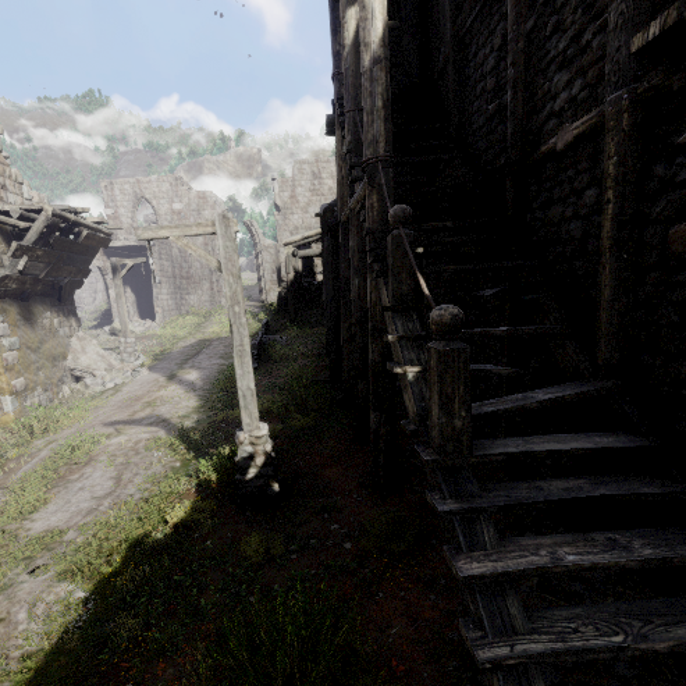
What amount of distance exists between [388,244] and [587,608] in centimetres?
424

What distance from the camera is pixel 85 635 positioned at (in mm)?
4723

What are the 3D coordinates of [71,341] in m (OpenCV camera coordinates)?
(-10.81, -0.02, 17.39)

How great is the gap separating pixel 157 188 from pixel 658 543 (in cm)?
3839

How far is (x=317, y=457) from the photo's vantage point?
9.25m

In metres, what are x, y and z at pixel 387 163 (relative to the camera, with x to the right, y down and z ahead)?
(0.65, -2.64, 6.84)

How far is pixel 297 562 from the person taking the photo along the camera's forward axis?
19.1 feet

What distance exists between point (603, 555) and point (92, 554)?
6.44 m

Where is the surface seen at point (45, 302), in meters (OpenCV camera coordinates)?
(-10.70, -1.41, 15.75)

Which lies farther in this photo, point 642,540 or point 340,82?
point 340,82

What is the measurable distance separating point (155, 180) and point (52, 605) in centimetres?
3564

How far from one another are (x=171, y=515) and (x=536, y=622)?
19.0 ft

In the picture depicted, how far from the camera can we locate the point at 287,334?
78.1 ft

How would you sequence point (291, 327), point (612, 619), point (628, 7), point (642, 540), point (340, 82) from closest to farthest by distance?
1. point (612, 619)
2. point (642, 540)
3. point (628, 7)
4. point (340, 82)
5. point (291, 327)

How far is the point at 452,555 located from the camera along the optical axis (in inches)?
136

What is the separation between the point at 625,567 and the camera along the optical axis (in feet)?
10.8

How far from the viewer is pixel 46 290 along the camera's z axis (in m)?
15.6

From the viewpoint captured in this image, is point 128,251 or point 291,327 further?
point 128,251

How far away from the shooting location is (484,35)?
7919 mm

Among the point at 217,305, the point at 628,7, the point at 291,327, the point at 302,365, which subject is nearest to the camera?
the point at 628,7

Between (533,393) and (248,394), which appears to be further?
(248,394)

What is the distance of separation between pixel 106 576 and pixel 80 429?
24.2ft

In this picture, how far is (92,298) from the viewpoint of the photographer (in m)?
64.8
